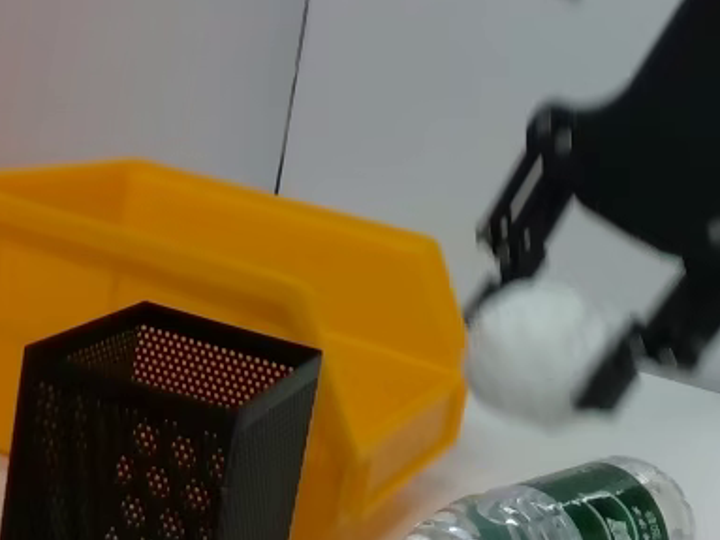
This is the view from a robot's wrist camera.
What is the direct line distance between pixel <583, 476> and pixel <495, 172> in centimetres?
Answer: 42.1cm
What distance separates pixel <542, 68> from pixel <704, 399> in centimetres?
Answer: 26.5cm
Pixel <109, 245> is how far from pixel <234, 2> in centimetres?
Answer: 36.6cm
